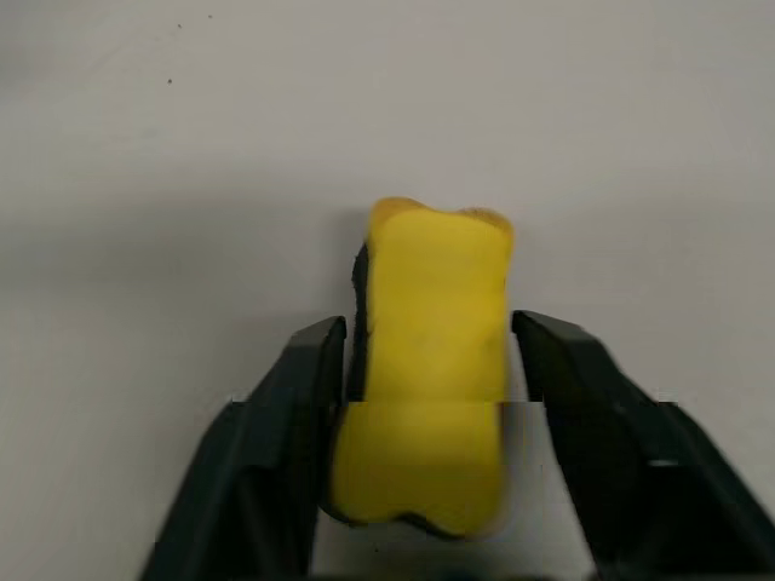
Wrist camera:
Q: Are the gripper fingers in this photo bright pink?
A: No, the gripper fingers are black.
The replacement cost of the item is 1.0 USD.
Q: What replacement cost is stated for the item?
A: 1.0 USD
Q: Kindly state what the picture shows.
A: The picture shows a yellow object with a dark underside positioned between two black gripper fingers over a pale surface.
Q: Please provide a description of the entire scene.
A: A yellow object with a dark underside and notched ends lies on a plain, pale surface. Two black gripper fingers extend from the lower part of the view, one on either side of the object. A few small dark specks are visible on the surface towards the upper left.
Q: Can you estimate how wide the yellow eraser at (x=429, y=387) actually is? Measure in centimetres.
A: About 3.0 cm.
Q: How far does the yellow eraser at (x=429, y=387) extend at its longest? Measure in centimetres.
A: About 6.5 cm.
